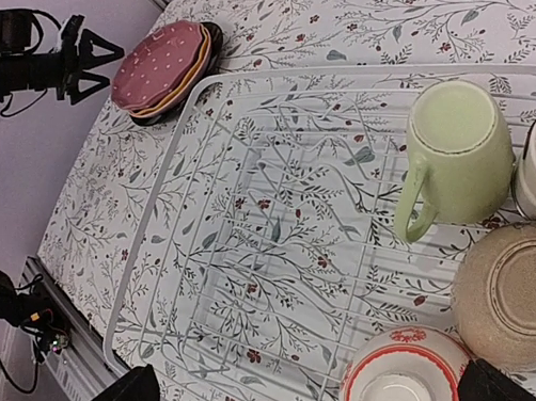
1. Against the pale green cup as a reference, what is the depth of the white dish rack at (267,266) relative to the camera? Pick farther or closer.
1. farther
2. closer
1
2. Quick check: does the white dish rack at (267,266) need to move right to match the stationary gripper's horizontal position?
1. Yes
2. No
1
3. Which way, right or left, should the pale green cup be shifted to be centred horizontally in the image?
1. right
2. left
2
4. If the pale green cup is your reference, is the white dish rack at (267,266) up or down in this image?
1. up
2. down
2
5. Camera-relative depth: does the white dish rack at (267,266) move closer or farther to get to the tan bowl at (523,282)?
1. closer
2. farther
1
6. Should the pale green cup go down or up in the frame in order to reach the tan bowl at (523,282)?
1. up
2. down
2
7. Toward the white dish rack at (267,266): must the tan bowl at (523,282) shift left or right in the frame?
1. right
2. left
2
